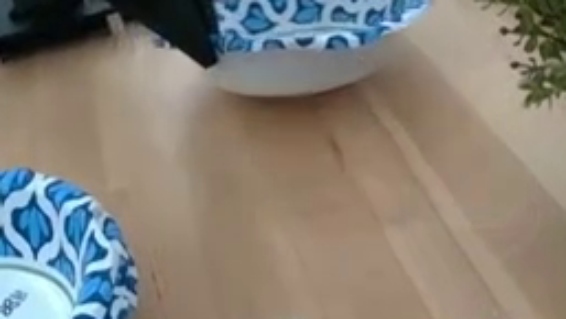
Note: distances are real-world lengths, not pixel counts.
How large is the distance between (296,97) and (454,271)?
20.3cm

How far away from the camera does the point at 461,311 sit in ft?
1.068

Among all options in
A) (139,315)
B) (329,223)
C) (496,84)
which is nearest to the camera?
(139,315)

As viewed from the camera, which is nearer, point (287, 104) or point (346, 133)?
point (346, 133)

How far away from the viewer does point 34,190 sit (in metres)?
0.364

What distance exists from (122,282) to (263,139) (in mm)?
189

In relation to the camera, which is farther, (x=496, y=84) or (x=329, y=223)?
(x=496, y=84)

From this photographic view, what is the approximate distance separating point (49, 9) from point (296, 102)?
259 mm

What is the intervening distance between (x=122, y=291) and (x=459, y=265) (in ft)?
0.536

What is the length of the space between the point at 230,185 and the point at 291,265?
0.085 m

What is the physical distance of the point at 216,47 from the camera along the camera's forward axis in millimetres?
460

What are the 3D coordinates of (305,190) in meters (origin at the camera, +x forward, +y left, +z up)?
(0.420, -0.013, -0.019)

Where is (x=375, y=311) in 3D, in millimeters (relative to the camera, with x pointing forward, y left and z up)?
(334, -44, -72)

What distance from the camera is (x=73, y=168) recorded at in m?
0.478

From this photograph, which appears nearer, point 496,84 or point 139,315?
point 139,315

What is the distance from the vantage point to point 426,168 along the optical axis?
42.1cm

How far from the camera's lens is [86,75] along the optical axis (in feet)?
1.922

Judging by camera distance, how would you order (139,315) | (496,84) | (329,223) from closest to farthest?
(139,315)
(329,223)
(496,84)

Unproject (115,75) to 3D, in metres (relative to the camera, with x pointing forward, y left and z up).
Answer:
(0.578, 0.130, 0.064)

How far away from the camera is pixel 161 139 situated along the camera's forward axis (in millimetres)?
491

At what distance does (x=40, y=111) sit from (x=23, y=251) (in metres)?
0.202

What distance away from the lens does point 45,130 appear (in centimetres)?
52.5

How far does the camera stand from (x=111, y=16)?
2.094 ft
